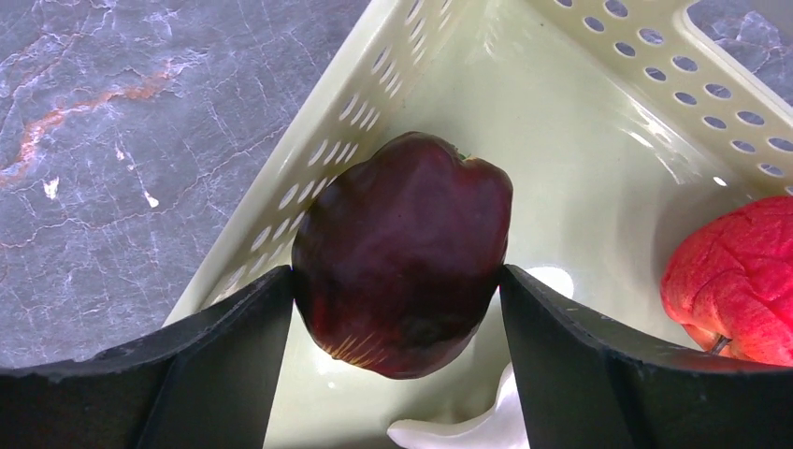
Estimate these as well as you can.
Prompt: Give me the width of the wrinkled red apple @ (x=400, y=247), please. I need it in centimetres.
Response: About 6.6cm

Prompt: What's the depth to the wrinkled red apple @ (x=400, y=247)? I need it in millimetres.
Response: About 118mm

